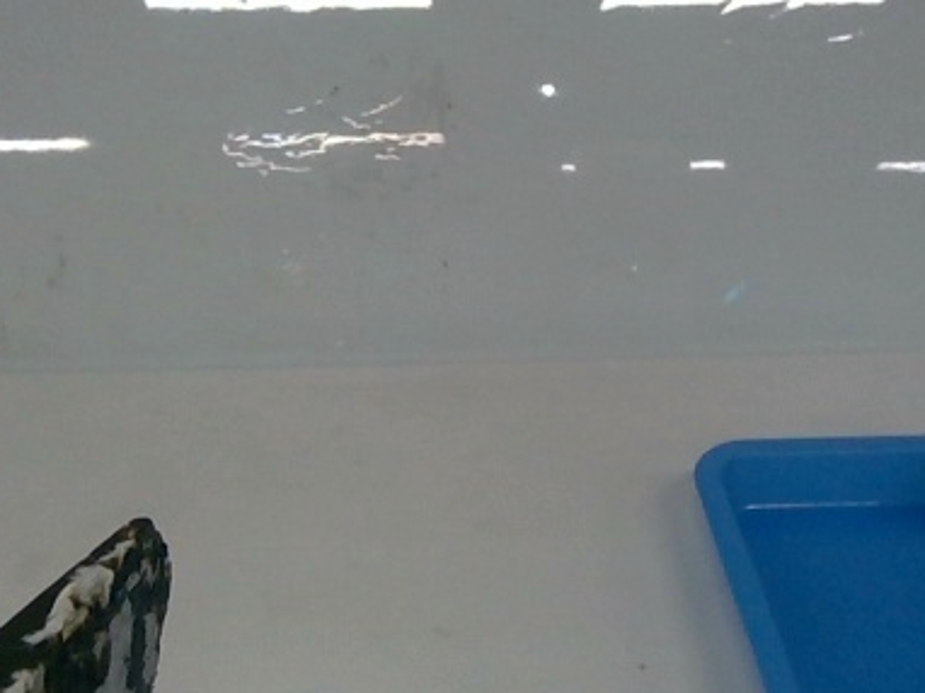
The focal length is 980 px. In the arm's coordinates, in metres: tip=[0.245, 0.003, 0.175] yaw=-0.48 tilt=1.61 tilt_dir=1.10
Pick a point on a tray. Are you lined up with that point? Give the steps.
Tray: pixel (834, 575)
Going straight down, the gripper lands: below the image
Gap right in the image ≈ 0.158 m
Gap up in the image ≈ 0.293 m
Image right, in the arm's axes = (cos(yaw), sin(yaw)) = (cos(-0.48), sin(-0.48)) = (0.887, -0.462)
Image up, in the arm's axes = (-sin(yaw), cos(yaw)) = (0.462, 0.887)
Move = gap right × image right + gap up × image up = 0.158 × (0.887, -0.462) + 0.293 × (0.462, 0.887) = (0.276, 0.187) m
Goal = tip + move = (0.245, 0.003) + (0.276, 0.187) = (0.521, 0.190) m
Distance to move = √(0.276² + 0.187²) = 0.333 m
Lined up (within 0.02 m)? 0.333 ≥ 0.02, so no
